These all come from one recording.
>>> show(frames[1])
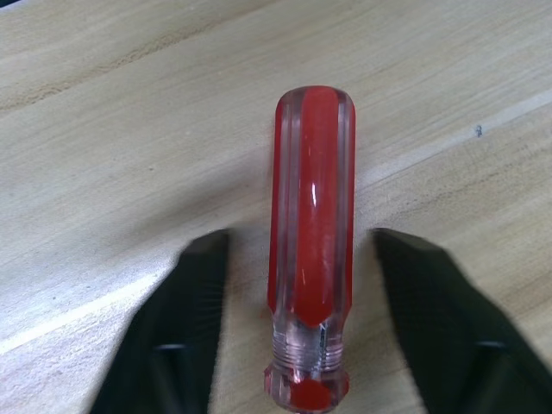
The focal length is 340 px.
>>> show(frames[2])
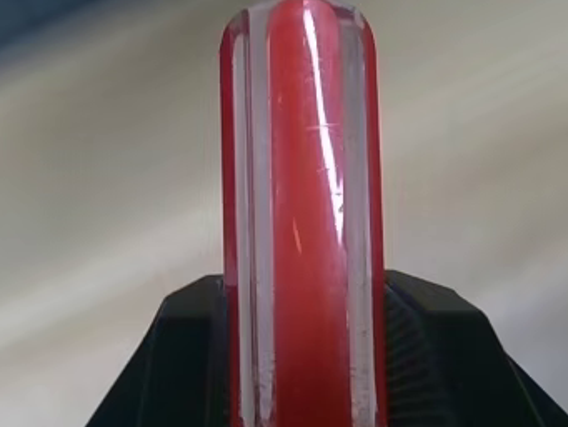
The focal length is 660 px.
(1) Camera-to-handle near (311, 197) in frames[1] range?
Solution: I'd say 0.089 m.
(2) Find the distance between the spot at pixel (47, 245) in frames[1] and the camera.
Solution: 0.108 m from the camera.
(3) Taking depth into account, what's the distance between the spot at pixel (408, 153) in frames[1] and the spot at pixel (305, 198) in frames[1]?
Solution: It's about 0.044 m.
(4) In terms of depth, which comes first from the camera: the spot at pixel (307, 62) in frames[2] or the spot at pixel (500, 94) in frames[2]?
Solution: The spot at pixel (307, 62) in frames[2] is closest.
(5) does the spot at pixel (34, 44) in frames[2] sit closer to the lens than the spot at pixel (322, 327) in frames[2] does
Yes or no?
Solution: No
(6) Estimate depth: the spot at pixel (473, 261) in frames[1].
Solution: I'd estimate 0.108 m.
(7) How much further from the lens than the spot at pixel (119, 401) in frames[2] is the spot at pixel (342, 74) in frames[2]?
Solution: Roughly 0.021 m farther from the camera.
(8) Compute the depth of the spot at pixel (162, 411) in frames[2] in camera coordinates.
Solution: The spot at pixel (162, 411) in frames[2] sits about 0.068 m away.
